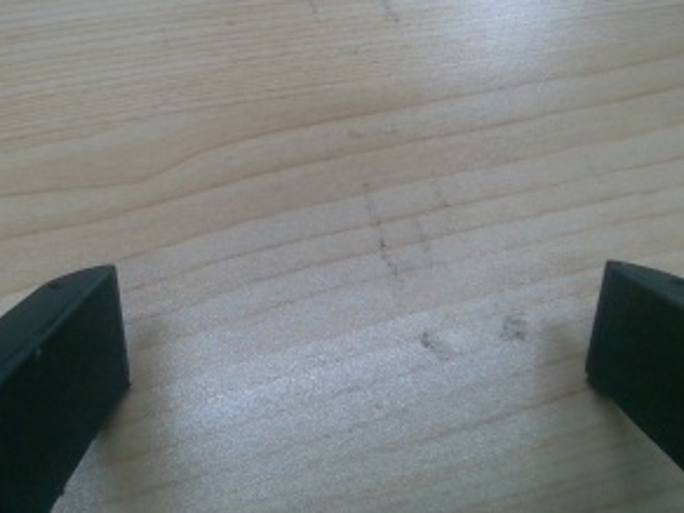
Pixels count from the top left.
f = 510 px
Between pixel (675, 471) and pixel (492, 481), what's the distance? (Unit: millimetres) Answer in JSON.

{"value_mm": 34}

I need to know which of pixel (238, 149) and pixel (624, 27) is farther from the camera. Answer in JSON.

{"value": "pixel (624, 27)"}

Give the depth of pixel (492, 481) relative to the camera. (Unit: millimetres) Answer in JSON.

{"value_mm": 96}

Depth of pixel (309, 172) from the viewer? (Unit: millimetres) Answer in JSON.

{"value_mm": 123}

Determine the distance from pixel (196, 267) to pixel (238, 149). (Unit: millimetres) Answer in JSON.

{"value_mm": 33}

